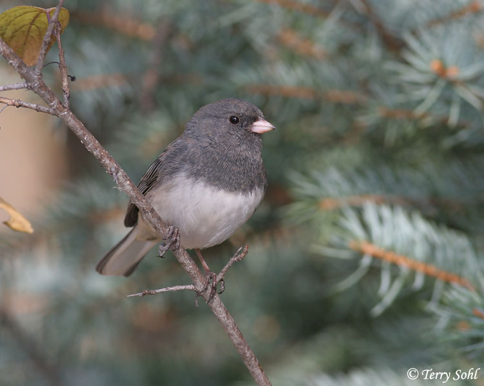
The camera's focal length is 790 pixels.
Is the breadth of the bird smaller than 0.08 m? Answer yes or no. yes
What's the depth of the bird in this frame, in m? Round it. Approximately 0.44 m.
